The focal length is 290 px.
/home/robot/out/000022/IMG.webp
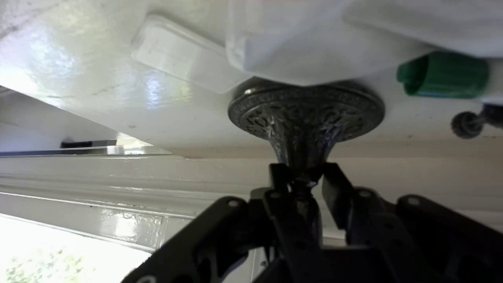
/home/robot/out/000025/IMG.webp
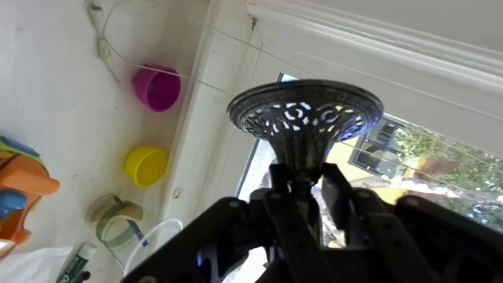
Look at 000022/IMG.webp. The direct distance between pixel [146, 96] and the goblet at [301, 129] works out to 4.4 inches.
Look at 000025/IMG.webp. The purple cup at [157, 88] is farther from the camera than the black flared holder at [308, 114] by 9.5 inches.
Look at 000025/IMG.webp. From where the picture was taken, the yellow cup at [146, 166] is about 16.7 inches away.
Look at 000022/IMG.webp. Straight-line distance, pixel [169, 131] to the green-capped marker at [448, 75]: 8.8 inches.
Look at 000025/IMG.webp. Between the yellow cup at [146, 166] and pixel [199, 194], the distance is 5.0 inches.
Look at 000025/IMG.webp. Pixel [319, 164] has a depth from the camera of 6.3 inches.
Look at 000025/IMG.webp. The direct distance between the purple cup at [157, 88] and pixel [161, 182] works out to 6.2 inches.
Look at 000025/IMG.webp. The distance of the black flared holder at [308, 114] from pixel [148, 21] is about 11.6 inches.
